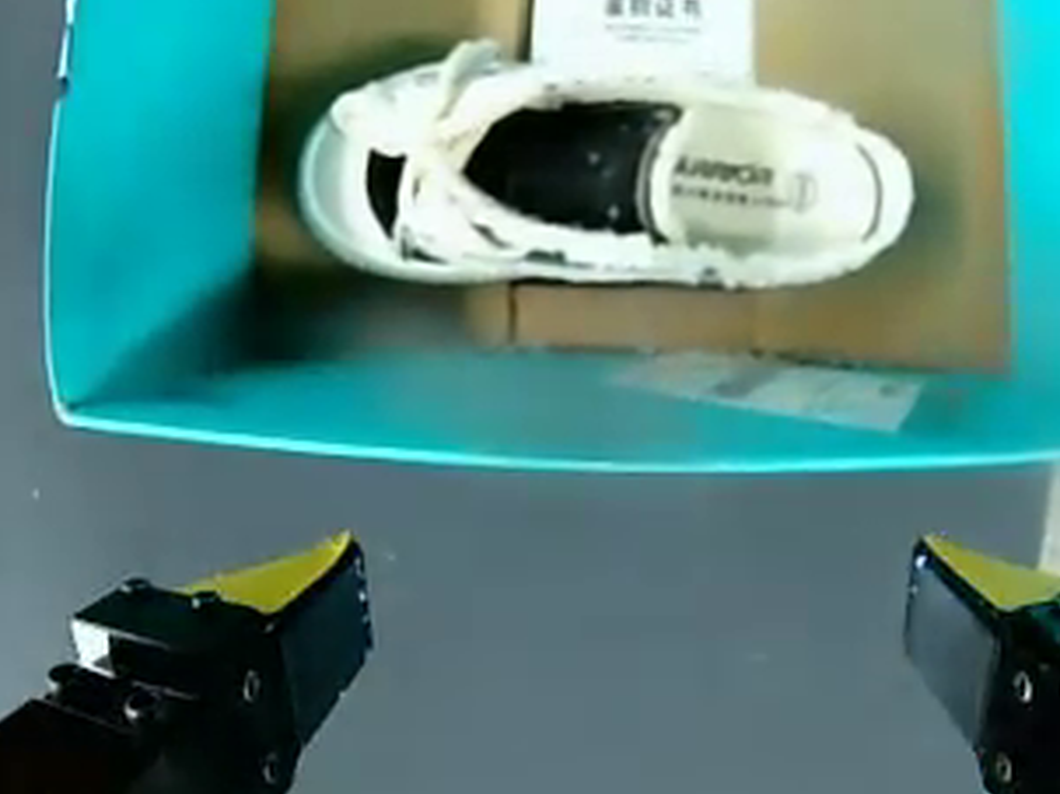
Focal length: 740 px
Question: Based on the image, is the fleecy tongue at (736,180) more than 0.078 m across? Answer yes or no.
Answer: no

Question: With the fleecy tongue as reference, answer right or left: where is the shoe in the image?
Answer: left

